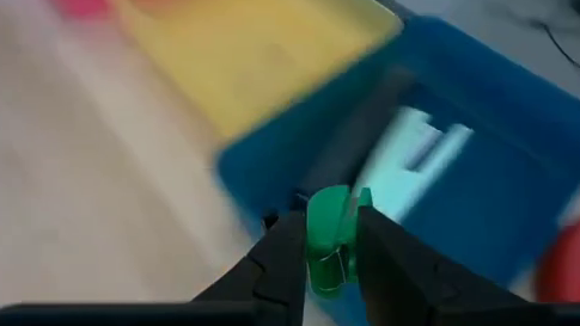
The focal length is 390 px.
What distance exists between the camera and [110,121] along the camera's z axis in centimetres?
36.0

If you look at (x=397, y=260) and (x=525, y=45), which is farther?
(x=525, y=45)

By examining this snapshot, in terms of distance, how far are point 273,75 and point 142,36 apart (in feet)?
0.451

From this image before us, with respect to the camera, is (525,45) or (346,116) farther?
(525,45)

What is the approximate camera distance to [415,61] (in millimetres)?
379

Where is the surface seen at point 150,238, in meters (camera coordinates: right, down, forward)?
(-0.107, 0.058, 0.296)

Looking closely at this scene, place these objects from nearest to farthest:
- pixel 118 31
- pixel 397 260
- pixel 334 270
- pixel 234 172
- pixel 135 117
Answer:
1. pixel 397 260
2. pixel 334 270
3. pixel 234 172
4. pixel 135 117
5. pixel 118 31

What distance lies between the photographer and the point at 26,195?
31.3 cm

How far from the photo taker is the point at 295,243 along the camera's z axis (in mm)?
80

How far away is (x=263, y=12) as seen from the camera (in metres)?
0.460

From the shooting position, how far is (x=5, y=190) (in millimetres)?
315

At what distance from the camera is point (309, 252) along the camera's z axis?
9.9 centimetres

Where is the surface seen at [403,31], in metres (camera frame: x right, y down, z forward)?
(0.103, -0.120, 0.349)

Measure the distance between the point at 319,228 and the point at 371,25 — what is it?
34.2 centimetres

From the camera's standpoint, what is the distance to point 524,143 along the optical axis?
1.125 ft

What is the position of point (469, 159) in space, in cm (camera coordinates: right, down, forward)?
(15.9, -0.3, 34.0)

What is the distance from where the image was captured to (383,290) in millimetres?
79

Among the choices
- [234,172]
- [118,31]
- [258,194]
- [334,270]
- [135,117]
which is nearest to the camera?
[334,270]

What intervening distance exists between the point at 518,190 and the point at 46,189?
39.3 centimetres

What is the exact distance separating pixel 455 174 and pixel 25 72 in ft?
1.414

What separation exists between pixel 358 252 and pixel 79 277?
254 mm

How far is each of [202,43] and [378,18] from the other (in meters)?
0.191

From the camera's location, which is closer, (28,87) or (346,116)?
(346,116)
